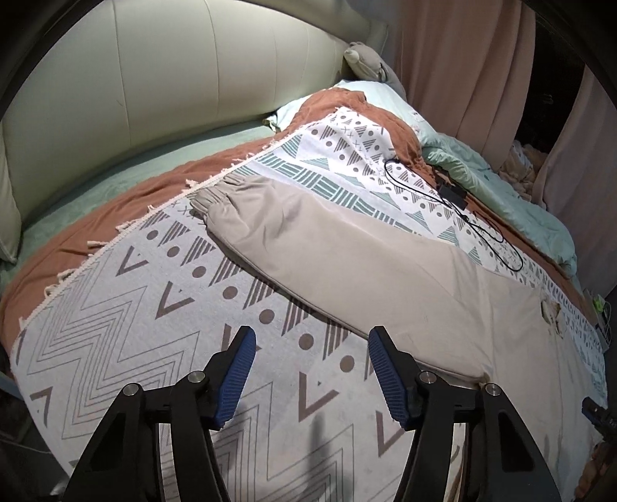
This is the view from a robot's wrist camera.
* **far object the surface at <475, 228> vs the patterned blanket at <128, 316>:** The surface at <475, 228>
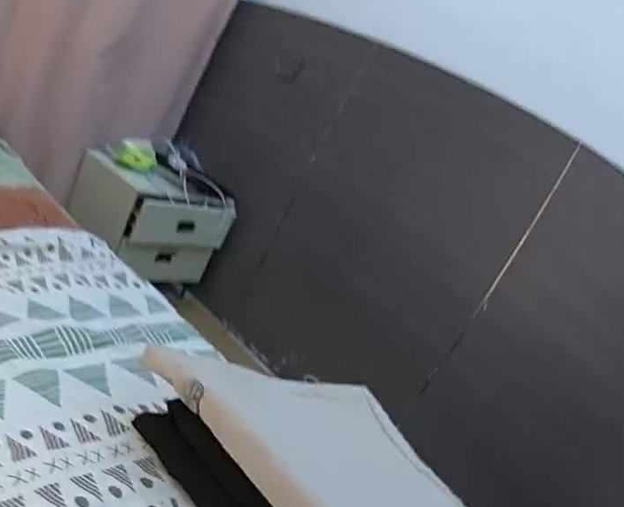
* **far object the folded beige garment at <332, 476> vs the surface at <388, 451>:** The surface at <388, 451>
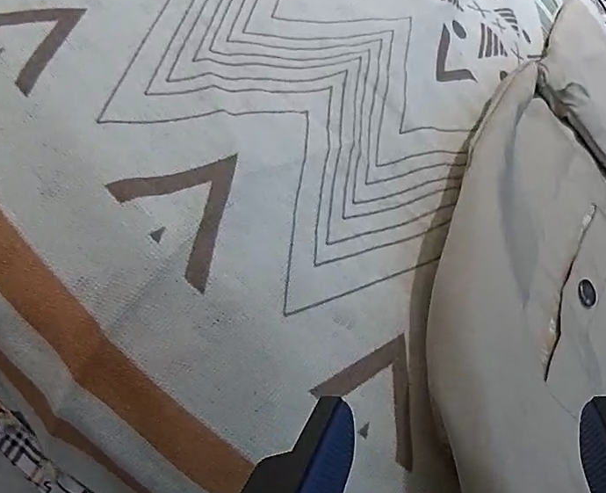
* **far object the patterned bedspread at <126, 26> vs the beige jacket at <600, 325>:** The beige jacket
